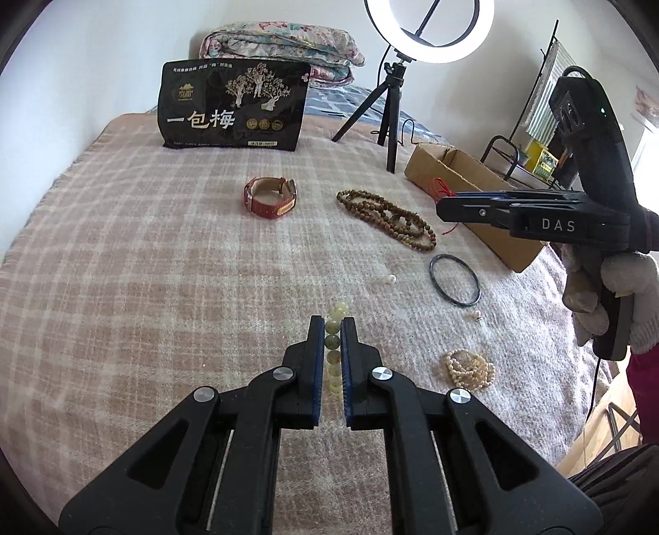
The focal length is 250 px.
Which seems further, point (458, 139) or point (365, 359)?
point (458, 139)

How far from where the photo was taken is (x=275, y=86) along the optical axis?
31.0 centimetres

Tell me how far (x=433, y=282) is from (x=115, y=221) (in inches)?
13.70

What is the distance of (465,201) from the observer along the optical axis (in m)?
0.157

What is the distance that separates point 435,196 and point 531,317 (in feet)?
0.768

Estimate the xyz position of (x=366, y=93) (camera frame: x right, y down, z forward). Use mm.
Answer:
(205, -931, 1197)

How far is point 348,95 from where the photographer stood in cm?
98.7

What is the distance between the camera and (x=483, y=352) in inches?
7.90

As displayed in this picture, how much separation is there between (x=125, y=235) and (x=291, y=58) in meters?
1.087

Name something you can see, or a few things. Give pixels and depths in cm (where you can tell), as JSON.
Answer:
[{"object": "bed", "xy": [124, 255], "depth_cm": 17.7}, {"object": "pale bead bracelet", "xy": [335, 338]}]

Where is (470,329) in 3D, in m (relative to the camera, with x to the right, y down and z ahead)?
(0.136, 0.068, 0.214)

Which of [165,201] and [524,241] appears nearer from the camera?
[165,201]

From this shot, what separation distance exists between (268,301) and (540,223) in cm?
19.0

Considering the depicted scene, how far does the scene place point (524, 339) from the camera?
217 millimetres

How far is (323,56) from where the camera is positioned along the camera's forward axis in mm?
863

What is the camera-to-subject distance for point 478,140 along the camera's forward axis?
6.061 ft

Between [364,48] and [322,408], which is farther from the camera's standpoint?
[364,48]

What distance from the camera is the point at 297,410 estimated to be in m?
0.065
